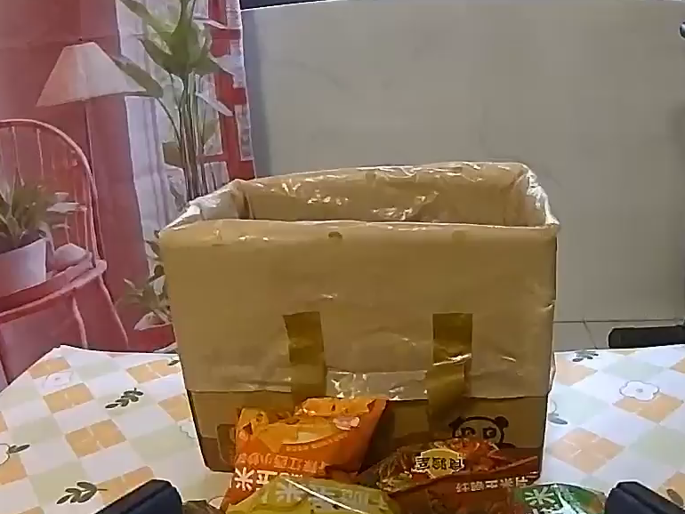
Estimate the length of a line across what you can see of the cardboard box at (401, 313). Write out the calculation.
Real size: about 29.8 cm
Endpoints: (173, 325), (556, 306)
Size in the image = sqrt((556 - 173)^2 + (325 - 306)^2) = 383 px
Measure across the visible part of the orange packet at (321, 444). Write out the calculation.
Real size: about 10.6 cm
Endpoints: (231, 459), (373, 436)
Size in the image = sqrt((373 - 231)^2 + (459 - 436)^2) = 144 px
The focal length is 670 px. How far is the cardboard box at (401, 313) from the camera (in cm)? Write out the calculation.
Distance from the camera = focal length * real size / size in the image = 670 * 29.8 / 383 = 52.1 cm
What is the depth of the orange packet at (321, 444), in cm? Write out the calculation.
Distance from the camera = focal length * real size / size in the image = 670 * 10.6 / 144 = 49.3 cm
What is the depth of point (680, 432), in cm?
58.3
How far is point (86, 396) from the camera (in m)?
0.71
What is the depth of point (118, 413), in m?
0.68
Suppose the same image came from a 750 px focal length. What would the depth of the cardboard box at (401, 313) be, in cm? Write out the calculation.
Distance from the camera = focal length * real size / size in the image = 750 * 29.8 / 383 = 58.4 cm
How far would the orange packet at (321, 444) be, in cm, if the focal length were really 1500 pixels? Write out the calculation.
Distance from the camera = focal length * real size / size in the image = 1500 * 10.6 / 144 = 110.4 cm
